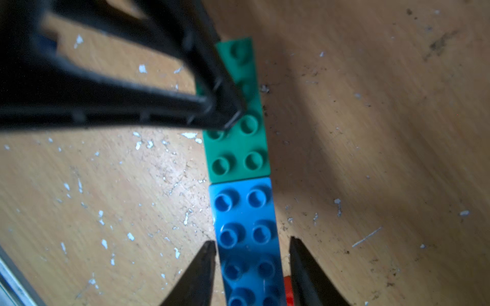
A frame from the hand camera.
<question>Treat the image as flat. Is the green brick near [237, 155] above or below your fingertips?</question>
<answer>above</answer>
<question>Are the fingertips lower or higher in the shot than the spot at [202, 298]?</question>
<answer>higher</answer>
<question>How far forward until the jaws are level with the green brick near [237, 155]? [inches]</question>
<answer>0.4</answer>
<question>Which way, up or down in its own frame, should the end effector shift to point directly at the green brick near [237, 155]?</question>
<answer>up</answer>
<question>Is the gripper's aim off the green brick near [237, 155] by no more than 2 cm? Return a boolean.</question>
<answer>false</answer>
